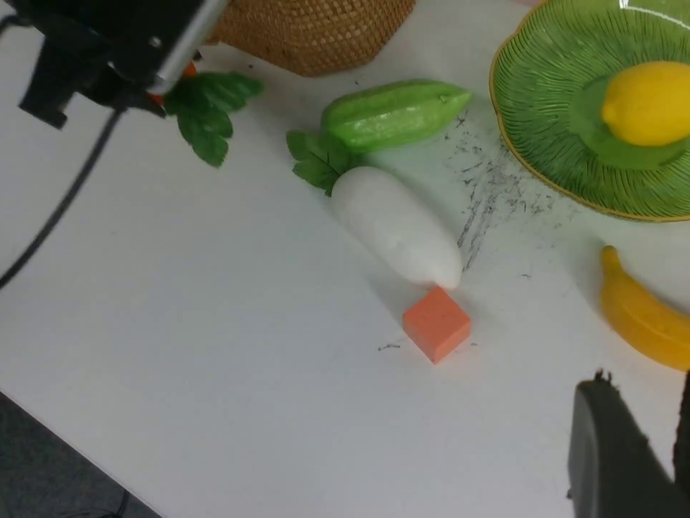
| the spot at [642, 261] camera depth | 49.6 cm |
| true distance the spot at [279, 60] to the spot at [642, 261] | 36.8 cm |
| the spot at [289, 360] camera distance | 49.2 cm |
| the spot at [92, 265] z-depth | 55.3 cm |
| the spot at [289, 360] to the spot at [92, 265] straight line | 18.9 cm |
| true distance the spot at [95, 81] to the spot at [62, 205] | 20.0 cm |
